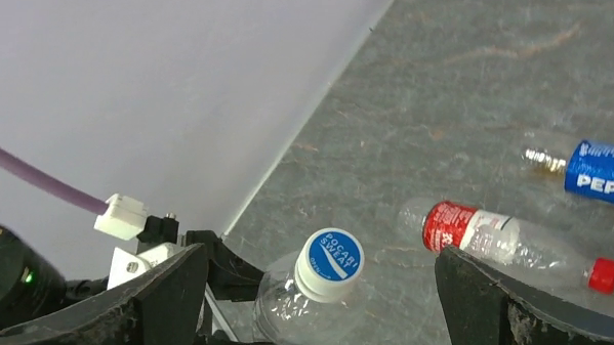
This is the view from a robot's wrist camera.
Question: Which should be considered closer to the gripper's fingertips, the red cap at x=607, y=269 or the blue logo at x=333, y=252?
Answer: The blue logo.

Question: Moving the red label toward the blue logo: is that a move to the left or to the right in this view?
Answer: Left.

Question: which direction in depth does the blue logo travel to get to the red label: farther from the camera or closer to it?
Answer: Farther.

